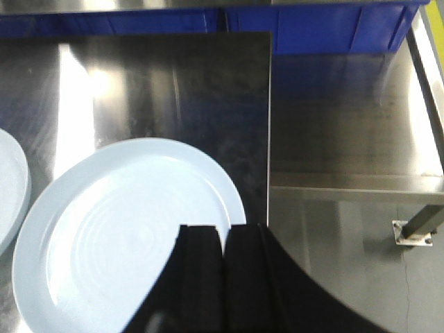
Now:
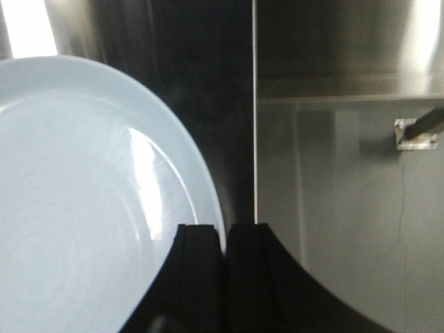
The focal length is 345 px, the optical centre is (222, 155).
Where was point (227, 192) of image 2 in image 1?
[253, 194]
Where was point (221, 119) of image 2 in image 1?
[251, 158]
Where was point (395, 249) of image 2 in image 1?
out of view
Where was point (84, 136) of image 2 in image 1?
[179, 160]
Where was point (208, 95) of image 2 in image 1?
[244, 146]
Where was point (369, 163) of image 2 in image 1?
[373, 260]
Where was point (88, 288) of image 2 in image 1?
[175, 237]
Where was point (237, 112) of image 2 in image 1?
[260, 154]
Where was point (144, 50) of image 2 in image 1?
[210, 123]
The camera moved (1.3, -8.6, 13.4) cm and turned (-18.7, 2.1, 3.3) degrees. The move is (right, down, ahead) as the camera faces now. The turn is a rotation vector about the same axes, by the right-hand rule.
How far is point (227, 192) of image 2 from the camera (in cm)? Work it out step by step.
In image 1: (253, 194)
Lens distortion: small
Without the rotation = (253, 194) rotated by (18.7, -2.1, -3.3) degrees = (240, 79)
Parallax in y = 79 - 192 = -113 px
Pixels from centre = 79 - 155 = -76 px
Depth = (focal length * move down - pixels from centre * move ahead) / parallax = (345 * (-8.6) - (-76) * 13.4) / (-113) = (-2967 - (-1018.4)) / (-113) = -1948.6 / (-113) = 17.2 cm
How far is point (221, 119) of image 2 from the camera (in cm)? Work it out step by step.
In image 1: (251, 158)
Lens distortion: small
Without the rotation = (251, 158) rotated by (18.7, -2.1, -3.3) degrees = (236, 40)
Parallax in y = 40 - 119 = -79 px
Pixels from centre = 40 - 155 = -115 px
Depth = (focal length * move down - pixels from centre * move ahead) / parallax = (345 * (-8.6) - (-115) * 13.4) / (-79) = (-2967 - (-1541)) / (-79) = -1426 / (-79) = 18.1 cm
